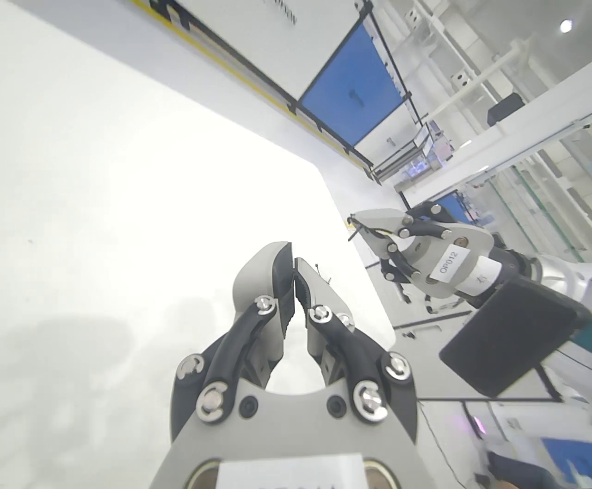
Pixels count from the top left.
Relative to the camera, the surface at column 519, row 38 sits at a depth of 3.1 m.
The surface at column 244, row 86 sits 1.9 m from the camera.
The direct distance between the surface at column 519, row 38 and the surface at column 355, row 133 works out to 3.2 m.
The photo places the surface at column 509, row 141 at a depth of 3.1 m.
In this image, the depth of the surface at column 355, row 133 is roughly 3.0 m.
